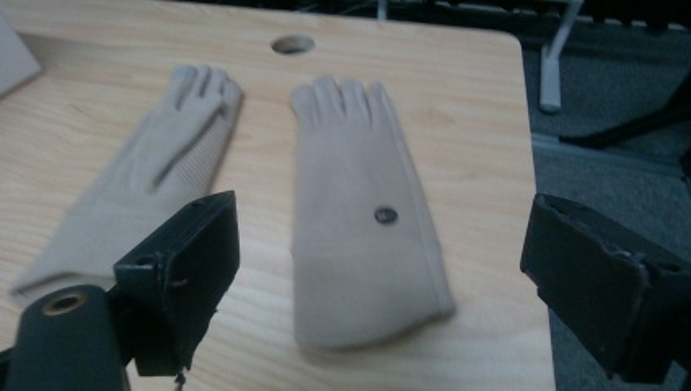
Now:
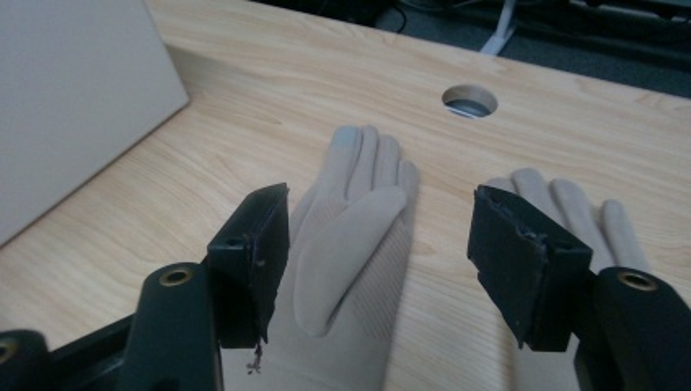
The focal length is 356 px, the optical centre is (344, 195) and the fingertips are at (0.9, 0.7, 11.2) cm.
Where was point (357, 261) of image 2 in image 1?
[180, 142]
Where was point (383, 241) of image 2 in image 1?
[206, 131]
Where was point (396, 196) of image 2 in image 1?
[214, 99]
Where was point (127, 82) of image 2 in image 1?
out of view
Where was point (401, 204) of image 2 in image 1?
[218, 103]
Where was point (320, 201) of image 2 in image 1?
[156, 114]
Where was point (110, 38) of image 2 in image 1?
out of view
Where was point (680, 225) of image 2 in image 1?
[429, 97]
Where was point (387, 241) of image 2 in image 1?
[208, 131]
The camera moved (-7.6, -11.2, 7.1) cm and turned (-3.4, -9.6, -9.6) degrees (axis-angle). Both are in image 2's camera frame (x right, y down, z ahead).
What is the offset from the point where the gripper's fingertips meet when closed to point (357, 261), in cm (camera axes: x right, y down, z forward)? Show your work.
Match in image 1: (180, 142)
Lens distortion: small
Corrected for the turn = (180, 142) rotated by (3.4, 9.6, 9.6) degrees = (258, 103)
Disparity in y = 103 − 261 = -158 px
Pixels from centre = 103 − 195 = -92 px
Depth = (focal length × move down − pixels from centre × move ahead) / disparity = (356 × (-11.2) − (-92) × 7.1) / (-158) = (-3987.2 − (-653.2)) / (-158) = -3334 / (-158) = 21.1 cm
Right of the camera = (x − centre x) × depth / focal length = (357 − 344) × 21.1 / 356 = 0.8 cm
Down from the camera = (y − centre y) × depth / focal length = (261 − 195) × 21.1 / 356 = 3.9 cm
Offset = (right, down, depth) − fingertips = (0.8, 3.9, 21.1) − (0.9, 0.7, 11.2) = (-0.1, 3.2, 9.9) cm
Between the fingers? no
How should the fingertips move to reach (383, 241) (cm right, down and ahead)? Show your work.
Match in image 1: (206, 131)
Lens distortion: small
Corrected for the turn = (206, 131) rotated by (3.4, 9.6, 9.6) degrees = (283, 96)
Disparity in y = 96 − 241 = -145 px
Pixels from centre = 96 − 195 = -99 px
Depth = (focal length × move down − pixels from centre × move ahead) / disparity = (356 × (-11.2) − (-99) × 7.1) / (-145) = (-3987.2 − (-702.9)) / (-145) = -3284.3 / (-145) = 22.7 cm
Right of the camera = (x − centre x) × depth / focal length = (383 − 344) × 22.7 / 356 = 2.5 cm
Down from the camera = (y − centre y) × depth / focal length = (241 − 195) × 22.7 / 356 = 2.9 cm
Offset = (right, down, depth) − fingertips = (2.5, 2.9, 22.7) − (0.9, 0.7, 11.2) = (1.6, 2.2, 11.5) cm
Between the fingers? no
